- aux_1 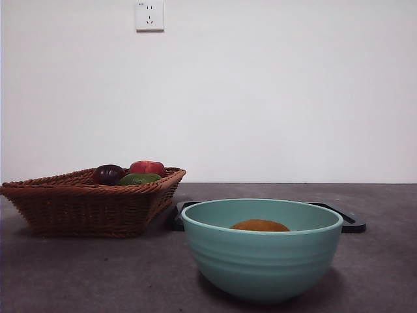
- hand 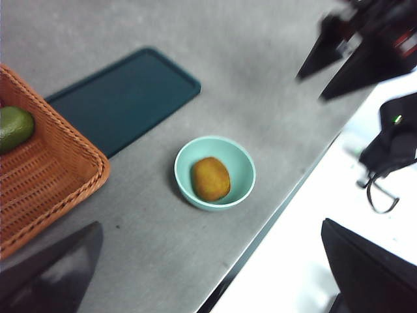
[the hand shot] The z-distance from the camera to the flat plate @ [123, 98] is fifty-four centimetres.
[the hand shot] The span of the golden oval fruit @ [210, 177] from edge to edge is six centimetres.
